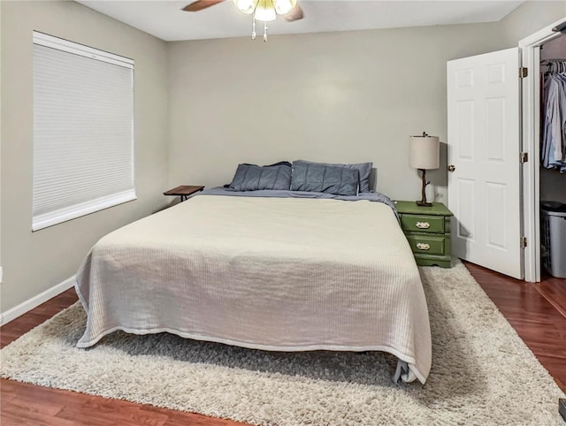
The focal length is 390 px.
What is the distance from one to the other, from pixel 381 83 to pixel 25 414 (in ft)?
13.4

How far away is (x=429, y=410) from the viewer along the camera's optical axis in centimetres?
175

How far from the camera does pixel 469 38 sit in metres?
3.99

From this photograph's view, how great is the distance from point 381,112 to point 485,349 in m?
2.76

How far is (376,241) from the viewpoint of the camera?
7.29 feet

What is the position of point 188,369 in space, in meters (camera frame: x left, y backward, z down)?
(0.51, -2.07, 0.84)

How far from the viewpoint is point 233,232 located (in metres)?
2.44

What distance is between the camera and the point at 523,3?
336 cm

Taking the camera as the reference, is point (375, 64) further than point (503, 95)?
Yes

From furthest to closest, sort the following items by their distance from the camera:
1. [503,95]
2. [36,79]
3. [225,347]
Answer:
[503,95] → [36,79] → [225,347]

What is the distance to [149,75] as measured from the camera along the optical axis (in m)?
4.33

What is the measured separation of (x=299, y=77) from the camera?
4.40 m

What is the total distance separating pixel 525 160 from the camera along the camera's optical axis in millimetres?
3299

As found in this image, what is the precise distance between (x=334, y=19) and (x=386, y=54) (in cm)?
77

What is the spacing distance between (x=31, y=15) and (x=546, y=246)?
4.64 meters

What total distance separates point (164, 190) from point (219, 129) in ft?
3.40

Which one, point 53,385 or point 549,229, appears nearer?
point 53,385

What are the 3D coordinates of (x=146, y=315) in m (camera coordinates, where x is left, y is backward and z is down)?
(0.79, -2.24, 0.60)

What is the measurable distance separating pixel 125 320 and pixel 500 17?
424cm

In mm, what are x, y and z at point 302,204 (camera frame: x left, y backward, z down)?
(-178, -3449, -75)

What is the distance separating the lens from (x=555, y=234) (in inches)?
135

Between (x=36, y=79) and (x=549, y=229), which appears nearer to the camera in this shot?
(x=36, y=79)

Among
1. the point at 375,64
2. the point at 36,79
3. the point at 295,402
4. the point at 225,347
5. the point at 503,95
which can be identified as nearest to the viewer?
the point at 295,402
